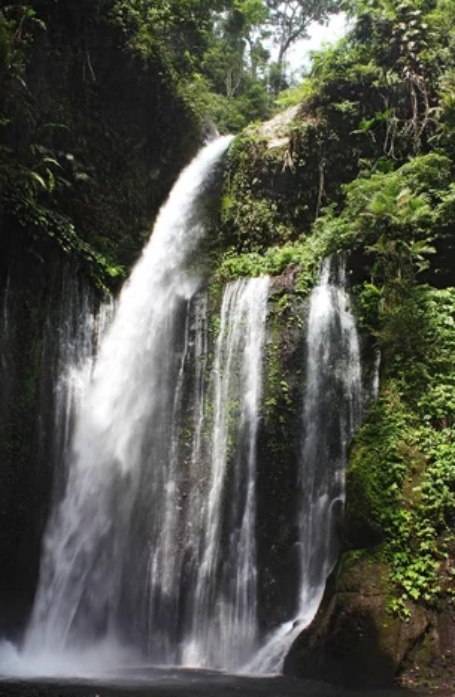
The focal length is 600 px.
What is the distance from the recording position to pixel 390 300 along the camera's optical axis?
492 inches

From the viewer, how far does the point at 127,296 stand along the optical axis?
1590 centimetres

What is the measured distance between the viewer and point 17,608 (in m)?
11.5

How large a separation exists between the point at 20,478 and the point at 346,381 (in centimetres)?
705

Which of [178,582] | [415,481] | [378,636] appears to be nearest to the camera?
[378,636]

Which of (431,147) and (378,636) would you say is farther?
(431,147)

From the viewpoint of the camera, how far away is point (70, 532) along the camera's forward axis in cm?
1239

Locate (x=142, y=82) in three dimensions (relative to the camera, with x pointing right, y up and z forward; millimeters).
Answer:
(-2518, 7836, 18118)

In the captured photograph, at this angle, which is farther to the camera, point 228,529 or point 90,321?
point 90,321

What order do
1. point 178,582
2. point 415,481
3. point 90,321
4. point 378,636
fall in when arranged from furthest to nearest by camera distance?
point 90,321 > point 178,582 > point 415,481 > point 378,636

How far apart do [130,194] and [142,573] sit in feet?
34.7

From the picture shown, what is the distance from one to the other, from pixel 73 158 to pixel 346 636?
12874 millimetres

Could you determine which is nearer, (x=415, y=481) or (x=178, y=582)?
(x=415, y=481)

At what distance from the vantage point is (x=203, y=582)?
11.5m

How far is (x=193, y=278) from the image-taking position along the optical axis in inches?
631

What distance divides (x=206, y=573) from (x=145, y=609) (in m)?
1.40

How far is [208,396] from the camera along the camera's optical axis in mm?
13652

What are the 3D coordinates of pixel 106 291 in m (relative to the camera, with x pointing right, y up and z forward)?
(-3.11, 1.45, 15.58)

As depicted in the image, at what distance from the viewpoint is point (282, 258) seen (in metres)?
14.8

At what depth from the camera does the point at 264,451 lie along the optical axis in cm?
1228

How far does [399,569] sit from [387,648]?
114 centimetres

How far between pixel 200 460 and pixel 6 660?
5.17m

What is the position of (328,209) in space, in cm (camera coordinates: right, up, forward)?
(263, 359, 1584)
